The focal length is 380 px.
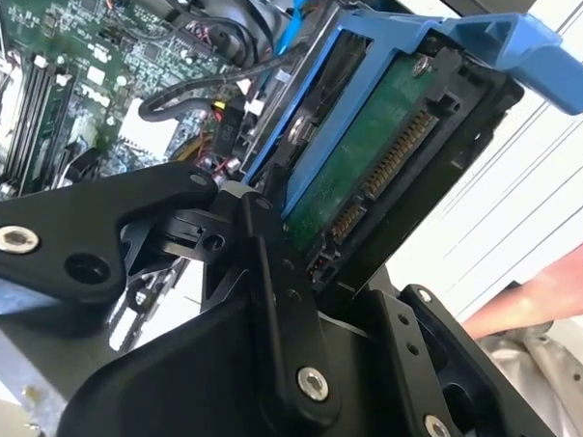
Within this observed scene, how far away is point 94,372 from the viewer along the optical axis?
0.210 feet

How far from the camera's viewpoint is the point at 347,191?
107 millimetres

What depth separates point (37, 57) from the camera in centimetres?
31.6

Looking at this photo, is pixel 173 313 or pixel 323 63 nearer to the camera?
pixel 323 63

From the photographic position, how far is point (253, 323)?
0.080m

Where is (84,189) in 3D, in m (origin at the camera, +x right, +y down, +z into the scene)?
(-0.046, -0.006, 0.083)

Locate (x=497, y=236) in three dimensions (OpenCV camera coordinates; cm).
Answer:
(23.0, 2.1, 42.7)

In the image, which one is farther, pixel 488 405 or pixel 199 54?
pixel 199 54

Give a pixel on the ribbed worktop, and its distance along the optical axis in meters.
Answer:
(520,196), 0.400 meters

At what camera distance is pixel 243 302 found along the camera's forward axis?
8.5 cm

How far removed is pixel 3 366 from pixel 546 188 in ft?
1.504

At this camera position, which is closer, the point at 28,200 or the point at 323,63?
the point at 28,200

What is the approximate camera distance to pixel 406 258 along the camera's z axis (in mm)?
448

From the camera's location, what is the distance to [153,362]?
0.064 meters

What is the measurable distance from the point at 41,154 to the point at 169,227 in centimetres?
33.6

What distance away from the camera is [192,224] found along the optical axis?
0.344ft

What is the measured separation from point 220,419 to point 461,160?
0.244 ft
